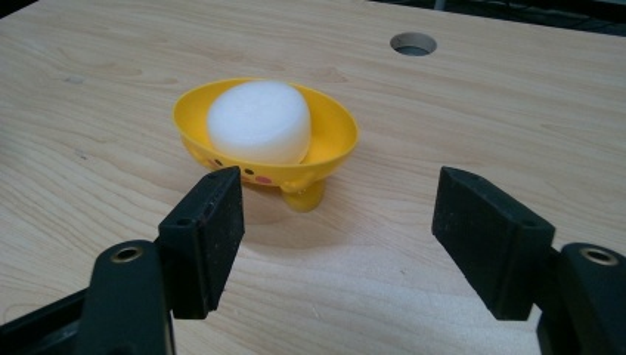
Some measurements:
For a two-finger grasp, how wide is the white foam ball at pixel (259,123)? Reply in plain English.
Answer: Just about 62 mm.
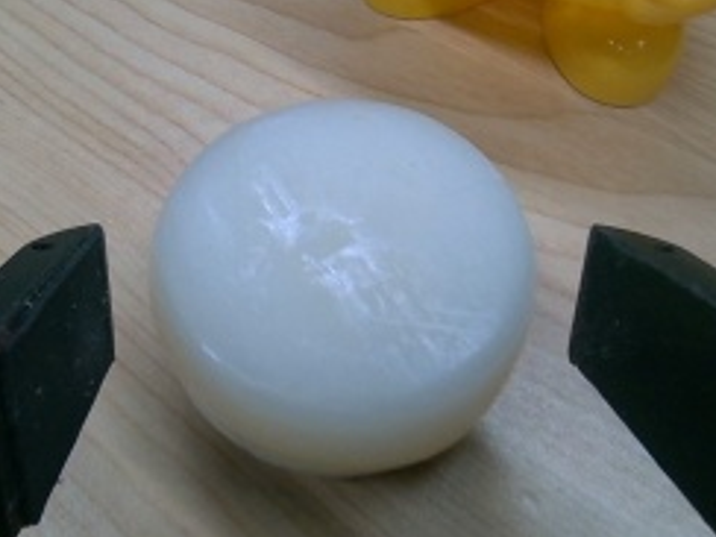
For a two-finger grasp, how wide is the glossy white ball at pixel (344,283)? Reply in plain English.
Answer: Just about 61 mm.
